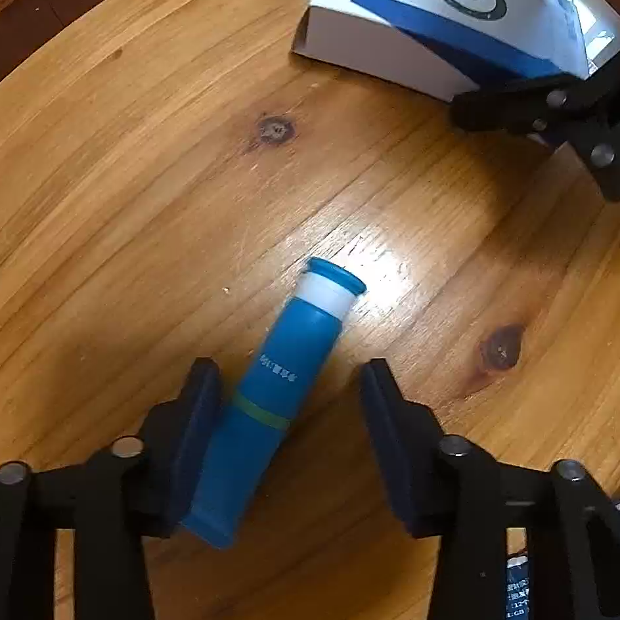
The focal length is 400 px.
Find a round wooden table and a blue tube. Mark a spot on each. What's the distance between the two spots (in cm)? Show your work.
Round wooden table: at (89, 196), depth ≈ 12.5 cm
Blue tube: at (273, 393), depth ≈ 10.7 cm
Offset across the image ≈ 8.6 cm
Depth offset = 12.5 - 10.7 = 1.8 cm
Total distance = √(offset across the image² + depth offset²) = √(8.6² + 1.8²) = 8.8 cm
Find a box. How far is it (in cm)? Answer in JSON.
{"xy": [431, 6], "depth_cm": 11.3}
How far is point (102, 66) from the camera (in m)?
0.14
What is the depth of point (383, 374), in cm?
10.6
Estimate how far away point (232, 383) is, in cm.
11.8
